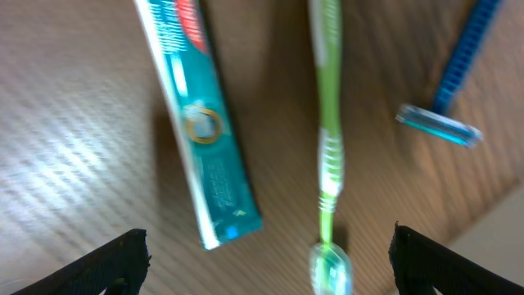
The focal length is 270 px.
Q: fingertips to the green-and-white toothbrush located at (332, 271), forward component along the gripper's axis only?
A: approx. 3.5 cm
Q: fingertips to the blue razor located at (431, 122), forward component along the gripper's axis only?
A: approx. 7.5 cm
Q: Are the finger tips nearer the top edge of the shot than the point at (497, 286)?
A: yes
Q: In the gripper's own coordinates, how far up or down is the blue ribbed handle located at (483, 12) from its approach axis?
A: up by 7.6 cm
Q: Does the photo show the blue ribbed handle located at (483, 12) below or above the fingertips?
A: above
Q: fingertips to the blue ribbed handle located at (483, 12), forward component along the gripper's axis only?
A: approx. 10.0 cm
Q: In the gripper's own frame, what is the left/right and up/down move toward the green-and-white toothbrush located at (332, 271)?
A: right by 4.0 cm, down by 5.9 cm
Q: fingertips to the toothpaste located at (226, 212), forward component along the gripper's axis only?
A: approx. 3.6 cm
